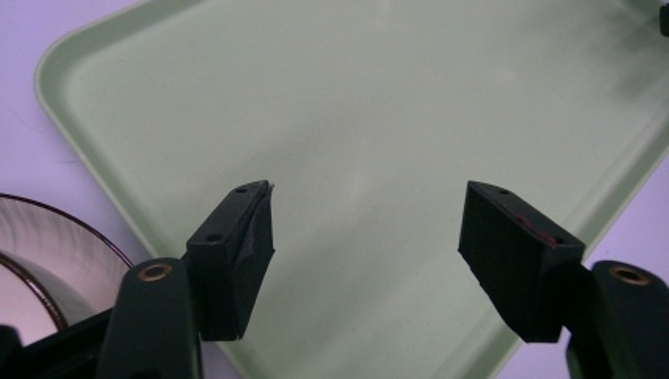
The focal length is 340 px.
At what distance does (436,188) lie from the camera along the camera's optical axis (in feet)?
0.84

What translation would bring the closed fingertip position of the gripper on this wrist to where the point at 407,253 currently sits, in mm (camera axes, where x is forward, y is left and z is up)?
(123, -41, -36)

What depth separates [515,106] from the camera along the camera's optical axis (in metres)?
0.29

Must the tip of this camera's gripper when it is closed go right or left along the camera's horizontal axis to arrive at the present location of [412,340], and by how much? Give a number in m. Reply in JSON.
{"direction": "right", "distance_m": 0.040}

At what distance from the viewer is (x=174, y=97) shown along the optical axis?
0.752 ft

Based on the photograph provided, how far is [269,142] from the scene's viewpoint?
23.9 cm

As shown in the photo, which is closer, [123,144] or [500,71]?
[123,144]

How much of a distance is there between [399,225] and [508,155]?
11.3cm

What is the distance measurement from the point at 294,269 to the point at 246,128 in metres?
0.10

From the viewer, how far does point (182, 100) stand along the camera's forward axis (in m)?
0.23

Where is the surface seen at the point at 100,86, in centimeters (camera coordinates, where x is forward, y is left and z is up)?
(21.7, 15.0, 6.6)

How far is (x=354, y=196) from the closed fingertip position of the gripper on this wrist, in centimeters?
12.8

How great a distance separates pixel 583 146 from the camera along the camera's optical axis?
0.29 metres

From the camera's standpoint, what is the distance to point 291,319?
0.20 m

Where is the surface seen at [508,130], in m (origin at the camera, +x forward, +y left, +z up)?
(0.282, -0.144, 0.049)

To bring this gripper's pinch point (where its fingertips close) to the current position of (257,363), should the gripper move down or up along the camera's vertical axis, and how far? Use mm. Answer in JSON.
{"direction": "down", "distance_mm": 88}

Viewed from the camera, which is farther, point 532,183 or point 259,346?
point 532,183

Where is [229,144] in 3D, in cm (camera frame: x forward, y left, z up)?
(23.0, 7.1, 3.0)

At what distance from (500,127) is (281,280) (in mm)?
214

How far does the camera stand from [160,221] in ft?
0.65

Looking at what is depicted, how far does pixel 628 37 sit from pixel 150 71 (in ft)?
1.42

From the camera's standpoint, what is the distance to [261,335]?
0.19m

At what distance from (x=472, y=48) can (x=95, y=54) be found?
29.3 cm

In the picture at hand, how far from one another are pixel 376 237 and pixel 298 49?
15.8 cm
